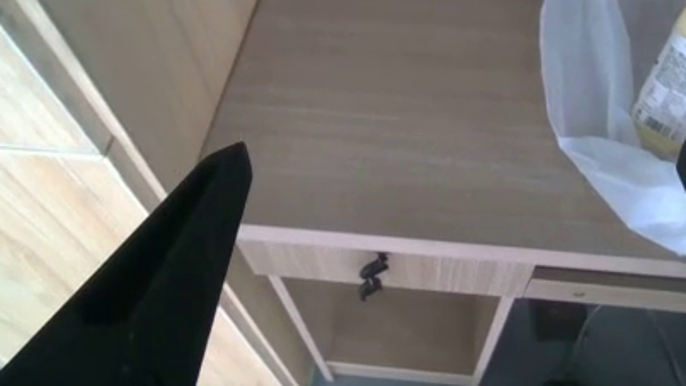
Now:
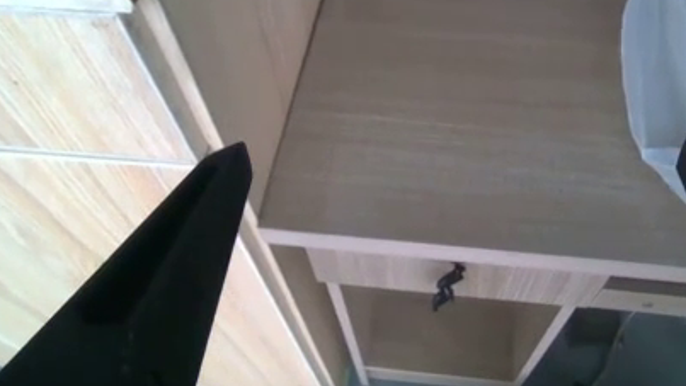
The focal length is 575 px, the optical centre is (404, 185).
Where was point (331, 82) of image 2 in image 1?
[263, 75]
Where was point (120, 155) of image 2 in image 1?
[22, 145]
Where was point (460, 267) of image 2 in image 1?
[383, 257]
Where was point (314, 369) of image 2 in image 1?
[268, 364]
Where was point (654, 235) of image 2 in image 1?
[571, 223]
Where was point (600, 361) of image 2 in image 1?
[565, 355]
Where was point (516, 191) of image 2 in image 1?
[438, 181]
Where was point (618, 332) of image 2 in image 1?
[583, 325]
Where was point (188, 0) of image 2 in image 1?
out of view
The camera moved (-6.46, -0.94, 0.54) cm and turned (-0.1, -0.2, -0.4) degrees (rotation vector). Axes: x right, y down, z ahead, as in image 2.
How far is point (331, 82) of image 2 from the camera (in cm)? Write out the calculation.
Match in image 1: (263, 75)
Lens distortion: small
With the camera's turn undone = (263, 75) rotated by (0.1, 0.2, 0.4) degrees = (266, 73)
Shift in x = 266 - 331 = -65 px
Pixels from centre = 266 - 404 = -138 px
Depth = (focal length · move right - pixels from centre · move ahead) / shift = (575 · (-6.46) - (-138) · 0.54) / (-65) = (-3714.5 - (-74.52)) / (-65) = -3639.98 / (-65) = 56.0 cm
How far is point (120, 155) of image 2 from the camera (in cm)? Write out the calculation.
Match in image 1: (22, 145)
Lens distortion: small
With the camera's turn undone = (22, 145) rotated by (0.1, 0.2, 0.4) degrees = (25, 141)
Shift in x = 25 - 120 = -95 px
Pixels from centre = 25 - 404 = -379 px
Depth = (focal length · move right - pixels from centre · move ahead) / shift = (575 · (-6.46) - (-379) · 0.54) / (-95) = (-3714.5 - (-204.66)) / (-95) = -3509.84 / (-95) = 36.9 cm
